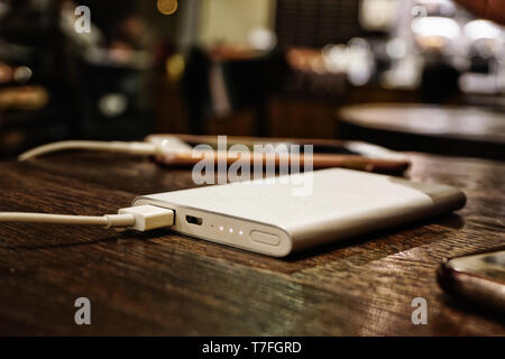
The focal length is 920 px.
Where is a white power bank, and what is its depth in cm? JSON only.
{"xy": [306, 213], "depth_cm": 31.1}
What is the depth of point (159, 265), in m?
0.290
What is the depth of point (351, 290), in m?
0.283
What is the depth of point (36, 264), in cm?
28.6
